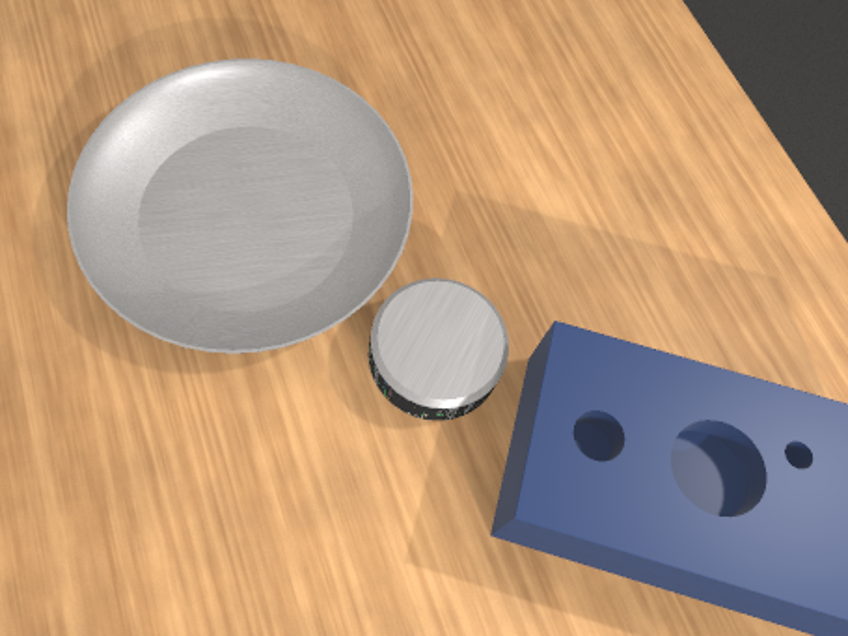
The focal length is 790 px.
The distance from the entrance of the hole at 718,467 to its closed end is 0.023 m.
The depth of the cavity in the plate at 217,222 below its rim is 0.028 m.
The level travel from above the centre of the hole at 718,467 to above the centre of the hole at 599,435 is 0.065 m.
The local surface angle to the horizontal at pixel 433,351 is 0°.
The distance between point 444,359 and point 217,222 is 0.186 m.
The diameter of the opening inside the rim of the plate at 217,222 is 0.222 m.
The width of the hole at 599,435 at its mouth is 0.028 m.
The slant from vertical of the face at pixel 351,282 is 60°.
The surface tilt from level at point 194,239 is 0°.
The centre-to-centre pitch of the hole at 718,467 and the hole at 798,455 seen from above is 0.046 m.
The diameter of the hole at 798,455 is 0.015 m.
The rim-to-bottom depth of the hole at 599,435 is 0.024 m.
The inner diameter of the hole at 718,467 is 0.052 m.
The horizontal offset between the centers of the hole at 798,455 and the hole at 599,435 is 0.109 m.
